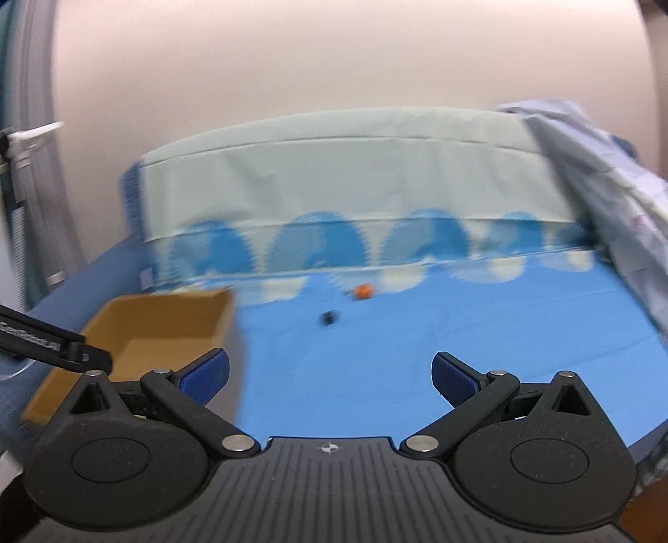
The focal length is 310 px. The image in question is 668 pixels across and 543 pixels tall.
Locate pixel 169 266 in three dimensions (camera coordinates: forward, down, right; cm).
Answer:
(78.5, -3.5, -44.7)

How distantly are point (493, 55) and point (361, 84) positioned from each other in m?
0.489

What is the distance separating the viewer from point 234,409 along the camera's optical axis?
1.393 ft

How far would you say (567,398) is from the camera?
7.0 cm

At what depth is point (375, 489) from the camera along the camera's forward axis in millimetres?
45

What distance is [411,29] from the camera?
28.32 inches

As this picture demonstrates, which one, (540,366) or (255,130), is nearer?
(540,366)

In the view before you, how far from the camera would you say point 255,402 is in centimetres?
46.1

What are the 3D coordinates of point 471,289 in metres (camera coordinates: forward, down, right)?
(0.691, 0.024, 0.334)

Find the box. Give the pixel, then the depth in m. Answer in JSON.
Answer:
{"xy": [167, 321], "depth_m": 0.557}

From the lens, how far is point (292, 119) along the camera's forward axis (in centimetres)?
74.0

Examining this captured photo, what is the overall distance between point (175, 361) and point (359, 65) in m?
0.913

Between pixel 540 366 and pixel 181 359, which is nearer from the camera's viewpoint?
pixel 540 366

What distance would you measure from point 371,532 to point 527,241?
3.321 ft

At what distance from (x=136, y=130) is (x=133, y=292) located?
0.574 meters

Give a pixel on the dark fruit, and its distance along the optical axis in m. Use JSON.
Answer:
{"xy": [328, 318], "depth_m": 0.633}

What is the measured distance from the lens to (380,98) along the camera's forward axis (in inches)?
32.51

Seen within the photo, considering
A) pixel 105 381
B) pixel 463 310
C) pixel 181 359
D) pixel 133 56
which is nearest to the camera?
pixel 105 381

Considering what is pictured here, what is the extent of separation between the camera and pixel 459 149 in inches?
30.11
